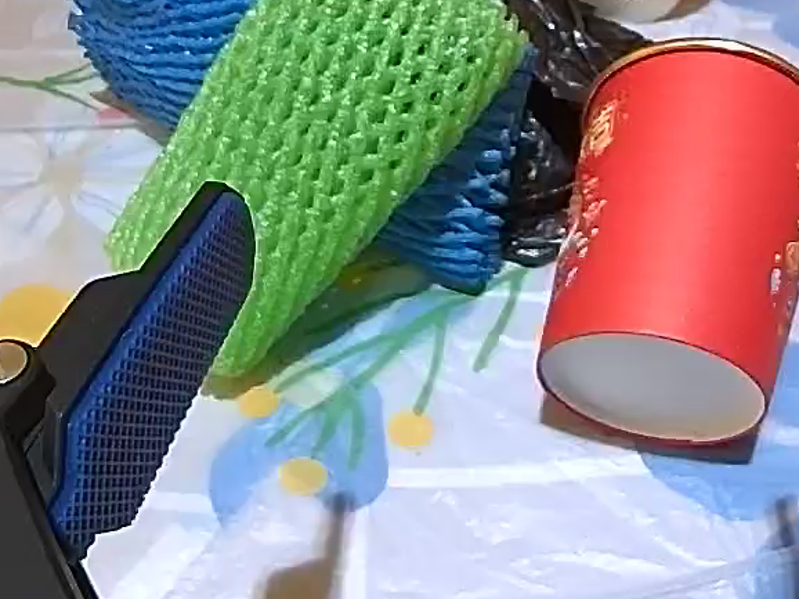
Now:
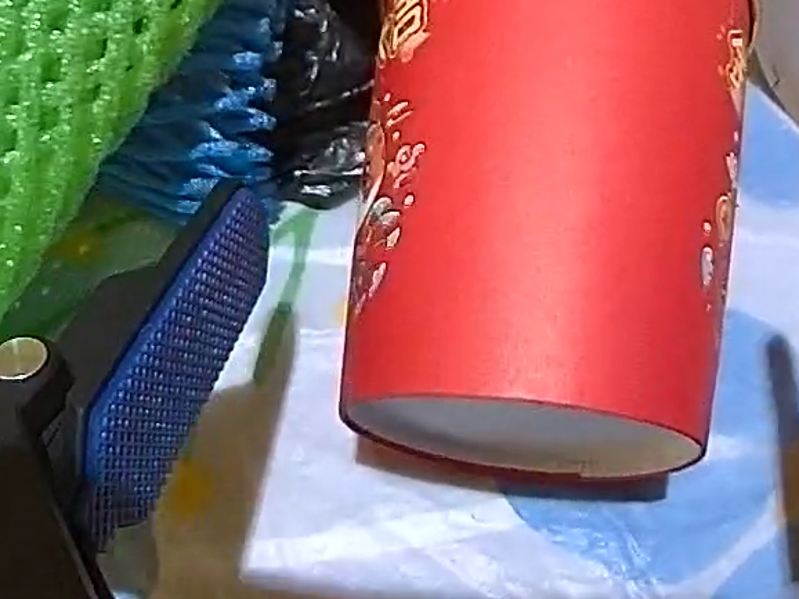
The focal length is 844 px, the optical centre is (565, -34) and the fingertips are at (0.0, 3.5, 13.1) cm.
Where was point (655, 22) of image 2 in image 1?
[757, 141]
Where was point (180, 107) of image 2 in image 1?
[444, 184]
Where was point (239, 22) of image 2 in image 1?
[489, 131]
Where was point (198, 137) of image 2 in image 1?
[454, 204]
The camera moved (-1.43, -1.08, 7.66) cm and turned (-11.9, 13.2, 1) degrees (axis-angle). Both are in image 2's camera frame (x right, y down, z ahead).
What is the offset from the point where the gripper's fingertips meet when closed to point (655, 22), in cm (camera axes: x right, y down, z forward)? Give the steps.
Match in image 1: (757, 141)
Lens distortion: small
Corrected for the turn = (757, 141) rotated by (11.9, -13.2, -1) degrees = (558, -41)
Parallax in x = 558 - 655 = -97 px
Pixels from centre = 558 - 565 = -7 px
Depth = (focal length · move right - pixels from centre · move ahead) / parallax = (844 · (-1.43) - (-7) · 7.66) / (-97) = (-1206.92 - (-53.62)) / (-97) = -1153.3 / (-97) = 11.9 cm
Right of the camera = (x - centre x) · depth / focal length = (655 - 565) · 11.9 / 844 = 1.3 cm
Down from the camera = (y - centre y) · depth / focal length = (22 - (-34)) · 11.9 / 844 = 0.8 cm
From the fingertips = (right, down, depth) - fingertips = (1.3, 0.8, 11.9) - (0.0, 3.5, 13.1) = (1.3, -2.7, -1.2) cm
If I closed now, would that point be between the fingertips? no
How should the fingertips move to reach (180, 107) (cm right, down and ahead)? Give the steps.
Match in image 1: (444, 184)
Lens distortion: significant, but it mostly cancels in the depth
Corrected for the turn = (444, 184) rotated by (11.9, -13.2, -1) degrees = (244, 15)
Parallax in y = 15 - 107 = -92 px
Pixels from centre = 15 - (-34) = 49 px
Depth = (focal length · move down - pixels from centre · move ahead) / parallax = (844 · (-1.08) - 49 · 7.66) / (-92) = (-911.52 - 375.34) / (-92) = -1286.86 / (-92) = 14.0 cm
Right of the camera ≈ -7.0 cm
Down from the camera ≈ 2.5 cm
From the fingertips = (right, down, depth) - fingertips = (-7.0, 2.5, 14.0) - (0.0, 3.5, 13.1) = (-7.0, -1.0, 0.9) cm
If I closed now, would that point be between the fingertips? no
